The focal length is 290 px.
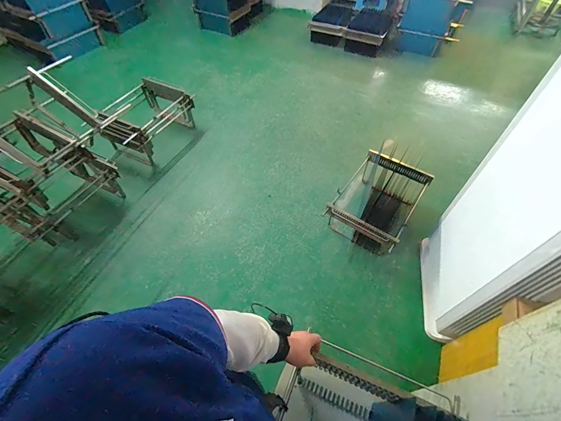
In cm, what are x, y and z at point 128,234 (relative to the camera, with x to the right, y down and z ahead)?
(-94.1, 14.9, 179.9)

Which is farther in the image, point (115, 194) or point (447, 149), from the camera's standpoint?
point (447, 149)

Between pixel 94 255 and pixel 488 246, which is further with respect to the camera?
pixel 94 255

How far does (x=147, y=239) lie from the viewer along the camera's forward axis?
1786 mm

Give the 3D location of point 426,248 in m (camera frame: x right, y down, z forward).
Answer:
(0.826, 0.212, 1.639)

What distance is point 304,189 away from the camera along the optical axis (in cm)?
200.0

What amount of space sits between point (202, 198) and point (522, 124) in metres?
1.68

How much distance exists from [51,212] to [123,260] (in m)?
0.46

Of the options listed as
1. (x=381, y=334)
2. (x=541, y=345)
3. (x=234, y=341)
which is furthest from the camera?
(x=381, y=334)

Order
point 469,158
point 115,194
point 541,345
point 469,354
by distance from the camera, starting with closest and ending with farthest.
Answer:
point 541,345, point 469,354, point 115,194, point 469,158

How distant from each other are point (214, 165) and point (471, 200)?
1.59 metres

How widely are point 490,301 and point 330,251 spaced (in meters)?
0.81

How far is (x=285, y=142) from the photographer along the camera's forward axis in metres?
2.26

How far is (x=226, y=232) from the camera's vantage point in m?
1.78

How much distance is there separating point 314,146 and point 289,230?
0.80m

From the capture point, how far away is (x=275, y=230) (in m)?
1.77

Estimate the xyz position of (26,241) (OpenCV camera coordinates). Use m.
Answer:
(-1.396, 0.170, 1.597)

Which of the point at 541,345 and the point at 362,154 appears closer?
the point at 541,345

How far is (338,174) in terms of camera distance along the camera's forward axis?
208.0 cm

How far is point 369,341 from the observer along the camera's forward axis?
4.624ft

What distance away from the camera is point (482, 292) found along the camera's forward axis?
104.7 cm

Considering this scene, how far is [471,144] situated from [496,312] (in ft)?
5.54

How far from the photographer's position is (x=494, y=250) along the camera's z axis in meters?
1.17
